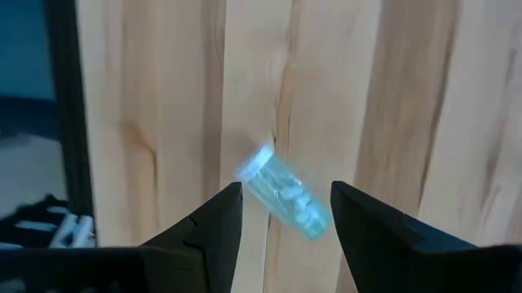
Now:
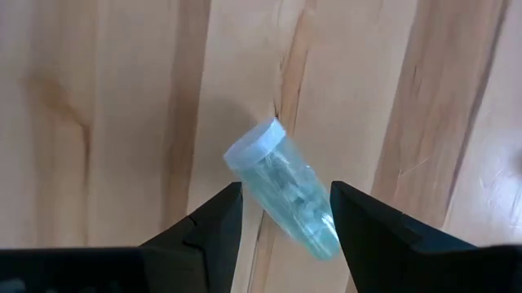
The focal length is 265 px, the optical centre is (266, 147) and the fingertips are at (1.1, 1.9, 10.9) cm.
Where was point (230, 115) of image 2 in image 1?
[240, 141]
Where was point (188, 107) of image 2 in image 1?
[214, 137]
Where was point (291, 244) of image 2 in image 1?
[293, 229]
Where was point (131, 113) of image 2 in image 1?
[180, 143]
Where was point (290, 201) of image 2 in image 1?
[282, 201]
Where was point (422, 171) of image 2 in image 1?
[393, 174]
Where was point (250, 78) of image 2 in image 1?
[254, 114]
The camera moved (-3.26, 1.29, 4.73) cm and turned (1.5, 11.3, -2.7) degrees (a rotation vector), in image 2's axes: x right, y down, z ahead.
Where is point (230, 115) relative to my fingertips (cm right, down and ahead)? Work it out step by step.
In image 1: (240, 141)
Lens distortion: small
Without the rotation = (240, 141) rotated by (-1.5, -11.3, 2.7) degrees = (186, 145)
Shift in x = 186 - 230 = -44 px
Pixels from centre = 186 - 266 = -80 px
Depth = (focal length * move right - pixels from centre * move ahead) / shift = (265 * (-3.26) - (-80) * 4.73) / (-44) = (-863.9 - (-378.4)) / (-44) = -485.5 / (-44) = 11.0 cm
Right of the camera = (x - centre x) * depth / focal length = (230 - 266) * 11.0 / 265 = -1.5 cm
Down from the camera = (y - centre y) * depth / focal length = (115 - 147) * 11.0 / 265 = -1.3 cm
From the fingertips = (right, down, depth) - fingertips = (-1.5, -1.3, 11.0) - (1.1, 1.9, 10.9) = (-2.6, -3.2, 0.1) cm
Would the fingertips close on that exact spot? no
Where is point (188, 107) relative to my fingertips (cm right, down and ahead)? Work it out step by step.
In image 1: (214, 137)
Lens distortion: small
Without the rotation = (214, 137) rotated by (-1.5, -11.3, 2.7) degrees = (157, 140)
Shift in y = 140 - 107 = 33 px
Pixels from centre = 140 - 147 = -7 px
Depth = (focal length * move down - pixels from centre * move ahead) / shift = (265 * 1.29 - (-7) * 4.73) / 33 = (341.85 - (-33.11)) / 33 = 374.96 / 33 = 11.4 cm
Right of the camera = (x - centre x) * depth / focal length = (188 - 266) * 11.4 / 265 = -3.4 cm
Down from the camera = (y - centre y) * depth / focal length = (107 - 147) * 11.4 / 265 = -1.7 cm
From the fingertips = (right, down, depth) - fingertips = (-3.4, -1.7, 11.4) - (1.1, 1.9, 10.9) = (-4.5, -3.6, 0.5) cm
Would the fingertips close on that exact spot? no
